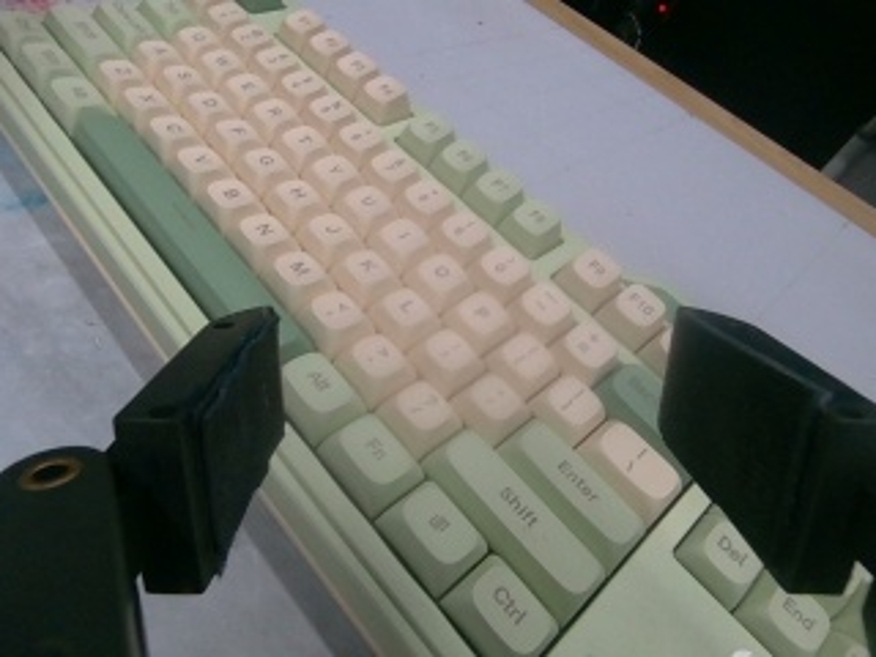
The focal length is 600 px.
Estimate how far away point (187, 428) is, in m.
0.067
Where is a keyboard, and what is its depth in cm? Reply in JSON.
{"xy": [496, 518], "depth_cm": 14.3}
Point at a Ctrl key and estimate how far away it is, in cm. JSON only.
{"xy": [494, 609], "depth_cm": 13.0}
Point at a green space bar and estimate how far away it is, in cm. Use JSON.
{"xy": [212, 269], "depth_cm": 17.1}
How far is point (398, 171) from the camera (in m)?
0.214
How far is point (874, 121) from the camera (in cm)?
132.3
